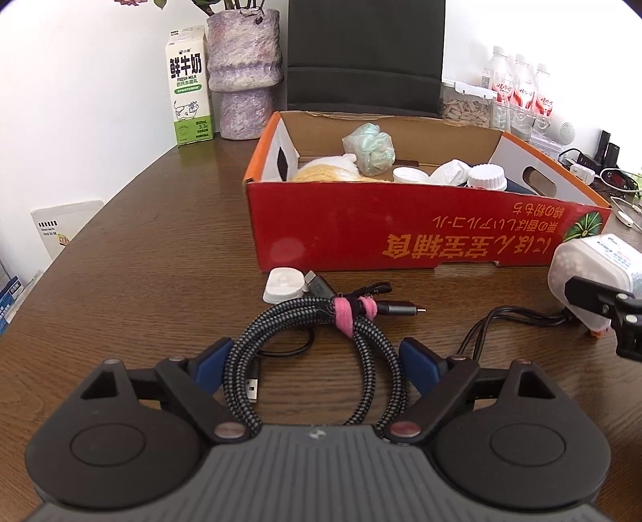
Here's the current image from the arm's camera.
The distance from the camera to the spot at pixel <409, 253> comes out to eight inches.
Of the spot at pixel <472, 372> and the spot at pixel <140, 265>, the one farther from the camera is the spot at pixel <140, 265>.
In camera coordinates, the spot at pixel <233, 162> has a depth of sixteen inches.
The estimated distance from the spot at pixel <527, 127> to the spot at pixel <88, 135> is forty inches.
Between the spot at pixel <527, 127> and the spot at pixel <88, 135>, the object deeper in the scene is the spot at pixel <88, 135>.
